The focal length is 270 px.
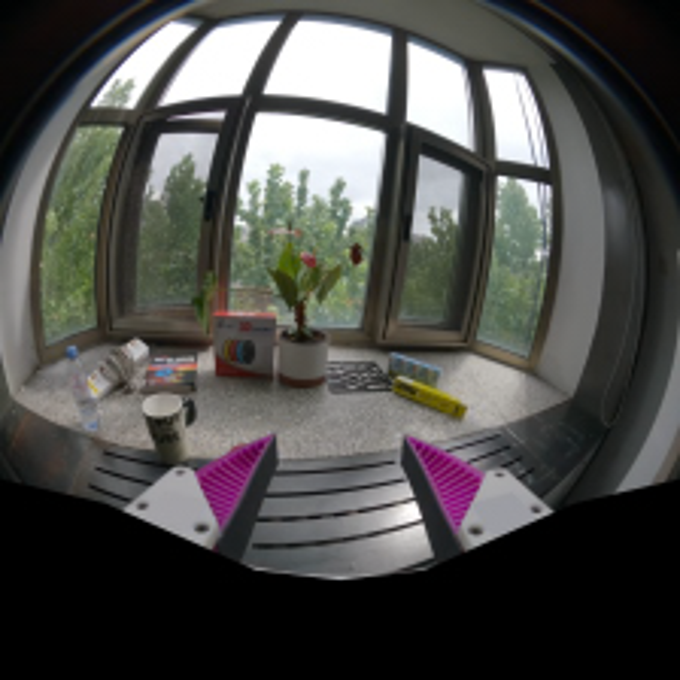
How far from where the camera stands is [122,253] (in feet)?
2.738

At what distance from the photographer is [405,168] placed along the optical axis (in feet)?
3.247

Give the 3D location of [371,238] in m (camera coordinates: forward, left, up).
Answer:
(1.177, -0.147, 0.471)

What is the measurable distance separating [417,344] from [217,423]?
1.007m

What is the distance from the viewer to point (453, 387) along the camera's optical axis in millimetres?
966

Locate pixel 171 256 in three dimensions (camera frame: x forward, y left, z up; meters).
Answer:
(0.951, 0.741, 0.362)

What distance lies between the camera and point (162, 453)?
16.01 inches

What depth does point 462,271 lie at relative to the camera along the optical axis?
131.4cm

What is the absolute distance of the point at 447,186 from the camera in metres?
1.135

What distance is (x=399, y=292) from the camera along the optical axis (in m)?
1.178

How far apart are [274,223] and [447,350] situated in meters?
1.115

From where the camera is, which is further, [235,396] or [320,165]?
[320,165]

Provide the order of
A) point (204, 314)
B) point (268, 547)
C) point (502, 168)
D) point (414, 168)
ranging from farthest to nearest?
point (502, 168), point (414, 168), point (204, 314), point (268, 547)

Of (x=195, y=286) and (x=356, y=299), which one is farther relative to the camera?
(x=356, y=299)

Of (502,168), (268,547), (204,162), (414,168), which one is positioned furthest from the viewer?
(502,168)

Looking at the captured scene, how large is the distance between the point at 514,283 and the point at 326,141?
122.4 centimetres

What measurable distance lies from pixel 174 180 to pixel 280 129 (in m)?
0.528

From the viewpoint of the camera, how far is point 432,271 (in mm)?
1271

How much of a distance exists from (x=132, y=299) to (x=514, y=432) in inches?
63.82

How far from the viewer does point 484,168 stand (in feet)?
3.490

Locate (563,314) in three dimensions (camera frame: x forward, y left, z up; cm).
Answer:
(100.0, -115.8, 12.9)

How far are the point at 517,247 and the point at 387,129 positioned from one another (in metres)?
0.933

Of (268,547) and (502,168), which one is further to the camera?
(502,168)
